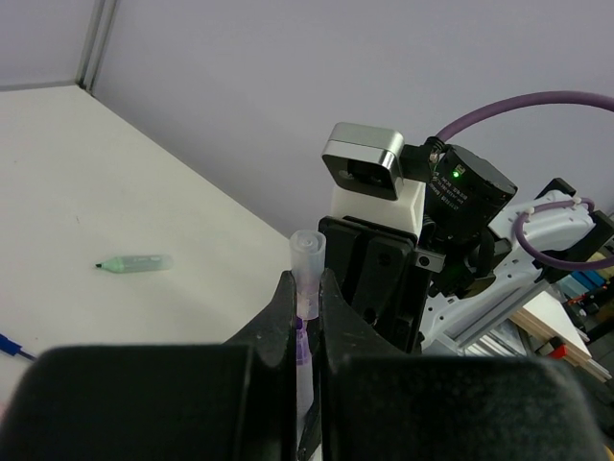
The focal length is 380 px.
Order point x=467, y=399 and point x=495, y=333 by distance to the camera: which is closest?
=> point x=467, y=399
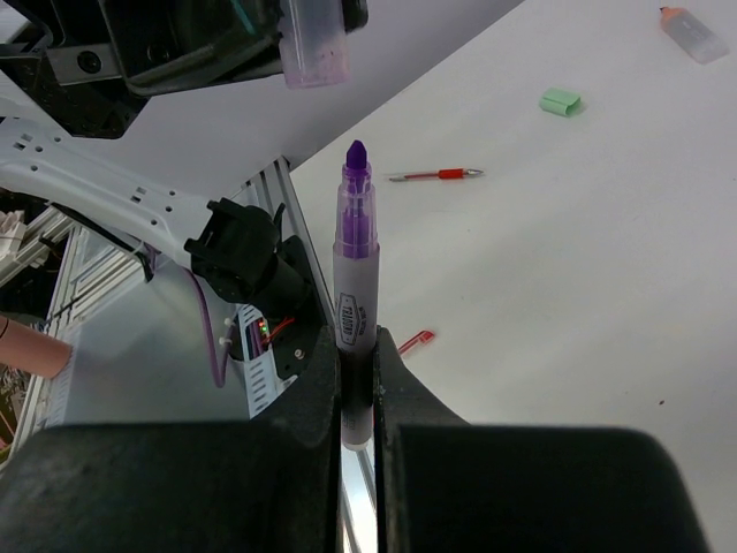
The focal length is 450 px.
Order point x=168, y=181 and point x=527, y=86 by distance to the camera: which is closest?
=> point x=527, y=86
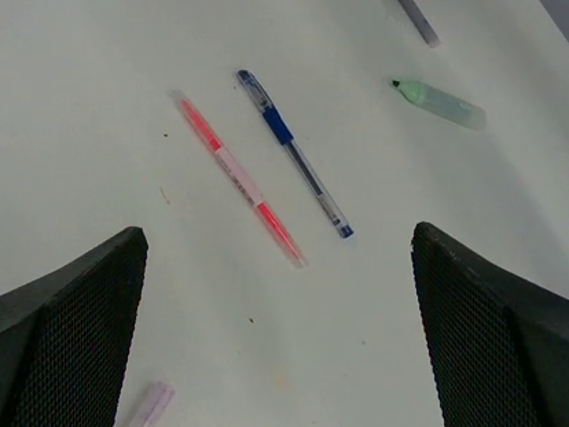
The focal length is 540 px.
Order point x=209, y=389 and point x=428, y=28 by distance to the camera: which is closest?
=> point x=209, y=389
